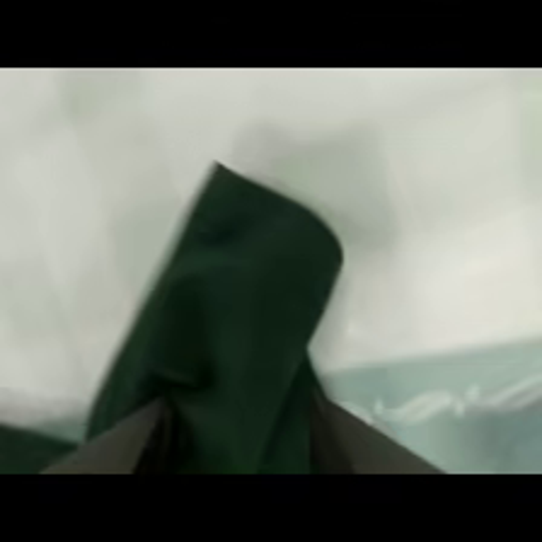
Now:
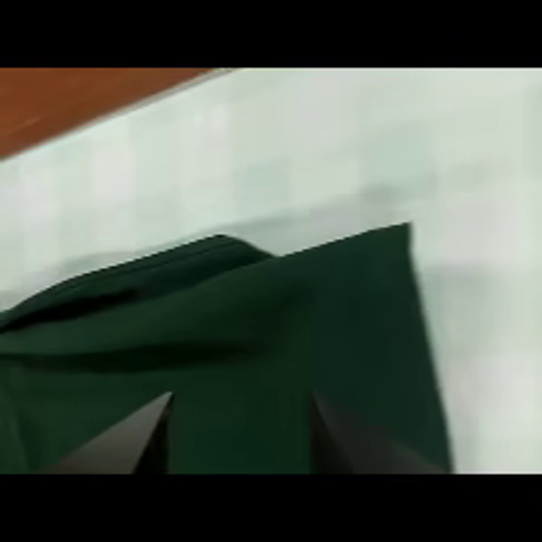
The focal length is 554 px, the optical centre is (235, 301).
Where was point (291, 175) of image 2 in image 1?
out of view
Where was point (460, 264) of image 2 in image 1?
out of view
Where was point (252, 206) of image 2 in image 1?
out of view
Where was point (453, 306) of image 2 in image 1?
out of view
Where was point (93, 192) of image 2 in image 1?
out of view
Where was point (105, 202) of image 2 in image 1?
out of view
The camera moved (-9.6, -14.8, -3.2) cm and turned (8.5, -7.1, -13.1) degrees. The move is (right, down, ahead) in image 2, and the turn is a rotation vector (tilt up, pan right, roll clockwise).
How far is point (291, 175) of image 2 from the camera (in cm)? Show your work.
Match in image 1: out of view, so can't triangulate
Estimated depth ~ 31.2 cm
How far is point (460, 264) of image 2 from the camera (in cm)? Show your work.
Match in image 1: out of view, so can't triangulate
Estimated depth ~ 26.5 cm
